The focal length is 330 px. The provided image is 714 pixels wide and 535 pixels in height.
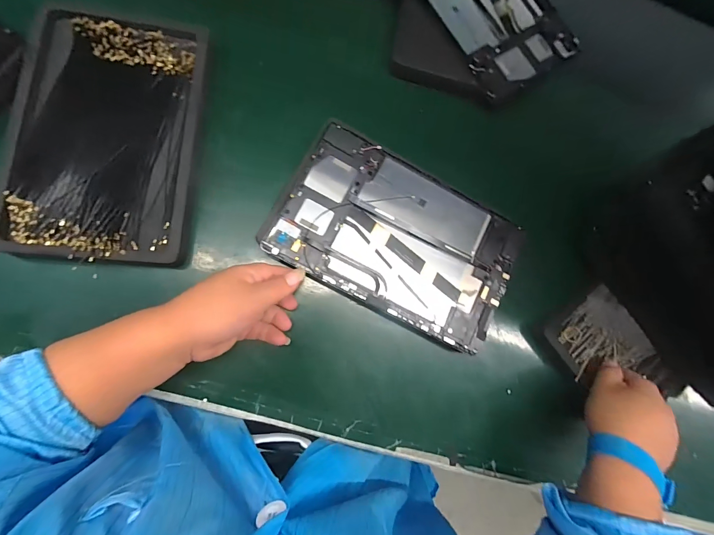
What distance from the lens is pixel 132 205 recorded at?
0.308 metres

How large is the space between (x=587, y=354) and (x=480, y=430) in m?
0.146

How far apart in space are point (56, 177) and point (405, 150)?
1.410ft

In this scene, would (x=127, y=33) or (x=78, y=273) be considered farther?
(x=127, y=33)

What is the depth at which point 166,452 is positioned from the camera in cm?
22.8

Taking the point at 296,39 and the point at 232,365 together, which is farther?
the point at 296,39

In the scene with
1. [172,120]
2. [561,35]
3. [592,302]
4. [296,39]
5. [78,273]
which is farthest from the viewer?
[296,39]

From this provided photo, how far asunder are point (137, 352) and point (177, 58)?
292 mm

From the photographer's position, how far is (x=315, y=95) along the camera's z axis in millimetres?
525

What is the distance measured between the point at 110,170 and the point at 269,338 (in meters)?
0.221

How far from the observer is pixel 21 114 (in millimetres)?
298

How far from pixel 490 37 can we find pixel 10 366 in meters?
0.548

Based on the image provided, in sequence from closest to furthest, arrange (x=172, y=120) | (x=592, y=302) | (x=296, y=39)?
(x=172, y=120) < (x=592, y=302) < (x=296, y=39)

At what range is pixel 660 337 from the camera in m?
0.351

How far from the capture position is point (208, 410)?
1.008 feet

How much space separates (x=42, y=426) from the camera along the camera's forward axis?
0.685 ft

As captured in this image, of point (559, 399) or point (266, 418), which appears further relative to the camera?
point (559, 399)

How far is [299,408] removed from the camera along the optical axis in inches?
12.68

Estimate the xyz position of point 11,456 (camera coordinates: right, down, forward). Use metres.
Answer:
(-0.205, 0.112, 0.193)

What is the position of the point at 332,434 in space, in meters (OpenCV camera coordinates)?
(-0.024, 0.166, 0.323)

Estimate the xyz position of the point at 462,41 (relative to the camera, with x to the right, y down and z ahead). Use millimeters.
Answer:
(126, -270, 389)

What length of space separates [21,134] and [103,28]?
0.427 feet

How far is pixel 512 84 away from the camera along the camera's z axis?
1.273ft
